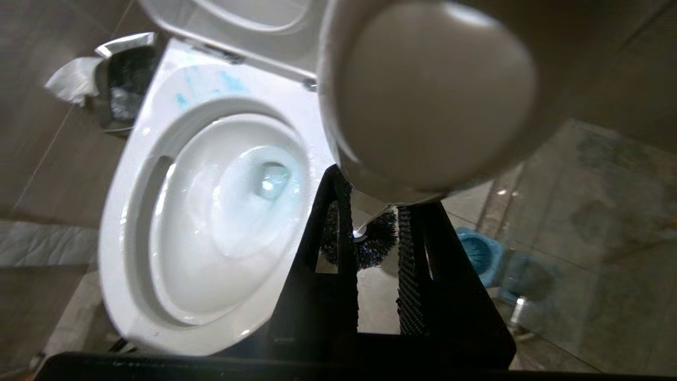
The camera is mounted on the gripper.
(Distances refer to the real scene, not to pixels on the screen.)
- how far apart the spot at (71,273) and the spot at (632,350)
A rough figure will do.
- Around 57 inches, point to point.
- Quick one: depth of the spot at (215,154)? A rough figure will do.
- 26 inches, roughly.
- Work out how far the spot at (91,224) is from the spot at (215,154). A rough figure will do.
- 22 inches or so.
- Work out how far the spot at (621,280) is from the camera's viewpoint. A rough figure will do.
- It's about 31 inches away.
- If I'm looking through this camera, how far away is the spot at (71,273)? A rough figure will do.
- Close to 37 inches.
